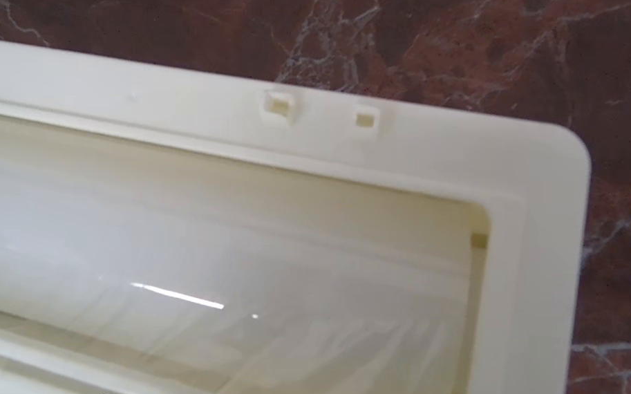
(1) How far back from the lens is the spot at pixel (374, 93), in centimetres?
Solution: approximately 19.3 centimetres
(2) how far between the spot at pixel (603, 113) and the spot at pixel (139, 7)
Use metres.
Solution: approximately 0.201 metres
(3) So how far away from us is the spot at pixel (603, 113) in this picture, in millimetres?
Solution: approximately 183 millimetres
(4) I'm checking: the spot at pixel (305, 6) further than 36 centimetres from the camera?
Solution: nope
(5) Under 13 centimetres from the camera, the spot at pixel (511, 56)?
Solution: nope
